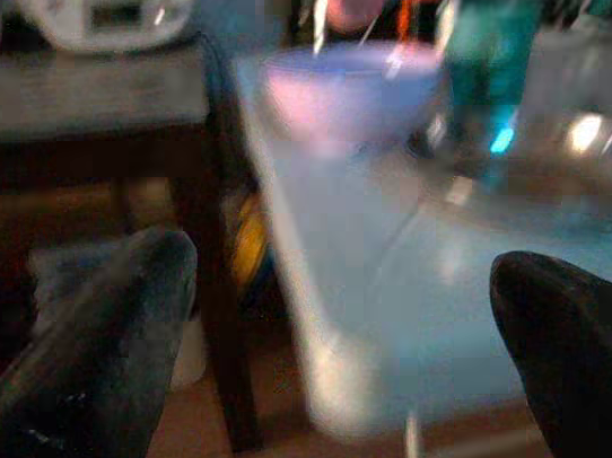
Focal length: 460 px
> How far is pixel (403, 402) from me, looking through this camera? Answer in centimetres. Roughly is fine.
20 cm
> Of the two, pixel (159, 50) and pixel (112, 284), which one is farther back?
Pixel (159, 50)
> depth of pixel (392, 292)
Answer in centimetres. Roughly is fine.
23 cm
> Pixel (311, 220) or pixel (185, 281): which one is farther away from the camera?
Pixel (311, 220)
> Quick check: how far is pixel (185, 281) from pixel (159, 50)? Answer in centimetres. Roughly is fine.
88 cm
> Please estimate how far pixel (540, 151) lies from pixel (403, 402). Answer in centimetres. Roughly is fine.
23 cm
